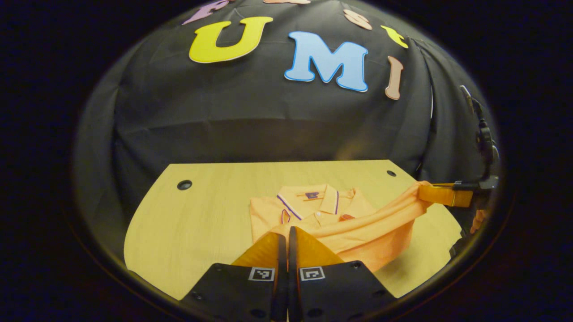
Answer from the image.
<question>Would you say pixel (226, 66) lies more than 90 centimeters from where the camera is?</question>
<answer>no</answer>
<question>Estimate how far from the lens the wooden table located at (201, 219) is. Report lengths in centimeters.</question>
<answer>Its depth is about 29.7 centimeters.</answer>
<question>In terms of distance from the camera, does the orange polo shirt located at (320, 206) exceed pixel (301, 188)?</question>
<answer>no</answer>
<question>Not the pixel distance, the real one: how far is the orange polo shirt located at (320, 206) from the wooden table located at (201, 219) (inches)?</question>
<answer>Around 12.7 inches.</answer>
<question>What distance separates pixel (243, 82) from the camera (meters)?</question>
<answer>The camera is 0.453 meters from pixel (243, 82).</answer>
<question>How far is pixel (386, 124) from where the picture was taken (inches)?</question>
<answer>It's roughly 23.1 inches from the lens.</answer>
